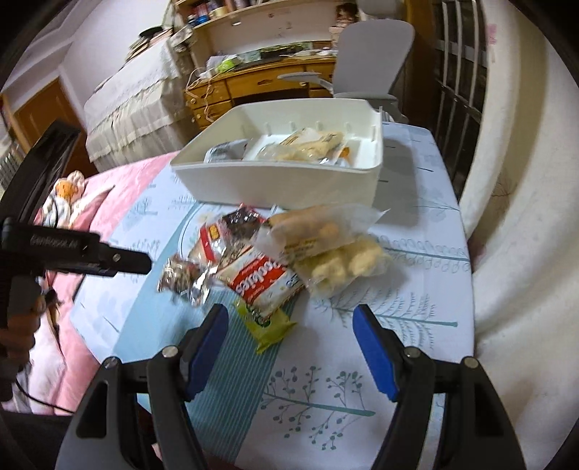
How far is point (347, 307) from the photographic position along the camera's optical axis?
21.3 centimetres

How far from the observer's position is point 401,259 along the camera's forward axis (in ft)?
0.76

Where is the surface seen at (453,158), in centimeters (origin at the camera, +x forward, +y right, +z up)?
(55.4, 55.4, 30.6)

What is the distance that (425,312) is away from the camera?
0.19 meters

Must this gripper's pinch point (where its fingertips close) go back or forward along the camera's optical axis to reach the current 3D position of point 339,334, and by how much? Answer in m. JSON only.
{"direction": "forward", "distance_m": 0.069}

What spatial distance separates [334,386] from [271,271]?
0.418 feet

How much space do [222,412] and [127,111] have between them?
6.551 ft

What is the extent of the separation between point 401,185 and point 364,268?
0.614ft

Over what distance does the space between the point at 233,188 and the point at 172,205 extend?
0.543 ft

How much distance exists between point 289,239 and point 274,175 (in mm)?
99

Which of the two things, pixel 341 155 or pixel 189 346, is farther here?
pixel 341 155

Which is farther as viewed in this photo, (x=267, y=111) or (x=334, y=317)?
(x=267, y=111)

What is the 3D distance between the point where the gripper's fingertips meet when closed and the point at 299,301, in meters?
0.10

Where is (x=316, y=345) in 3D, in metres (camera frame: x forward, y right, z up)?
(0.196, 0.025, -0.092)

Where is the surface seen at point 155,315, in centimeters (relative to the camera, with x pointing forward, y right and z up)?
(24.1, -17.5, -8.6)

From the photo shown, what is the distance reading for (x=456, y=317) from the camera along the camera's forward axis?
178 millimetres

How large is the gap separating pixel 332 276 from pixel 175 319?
0.627 ft

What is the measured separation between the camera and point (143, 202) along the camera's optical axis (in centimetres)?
41.2

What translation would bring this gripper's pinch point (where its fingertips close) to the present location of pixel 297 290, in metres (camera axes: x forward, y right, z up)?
(0.091, 0.006, -0.005)

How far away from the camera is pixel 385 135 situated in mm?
390

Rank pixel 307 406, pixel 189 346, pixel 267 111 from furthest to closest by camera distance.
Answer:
pixel 267 111, pixel 307 406, pixel 189 346

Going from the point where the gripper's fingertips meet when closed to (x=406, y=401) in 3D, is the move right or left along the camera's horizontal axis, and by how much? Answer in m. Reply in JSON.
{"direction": "right", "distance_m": 0.035}

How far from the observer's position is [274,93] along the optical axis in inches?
45.44

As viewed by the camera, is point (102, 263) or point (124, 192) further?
point (124, 192)

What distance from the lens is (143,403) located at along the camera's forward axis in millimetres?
170

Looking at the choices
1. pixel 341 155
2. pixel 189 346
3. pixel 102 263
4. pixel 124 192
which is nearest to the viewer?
pixel 189 346

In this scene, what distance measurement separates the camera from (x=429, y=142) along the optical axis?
0.36 meters
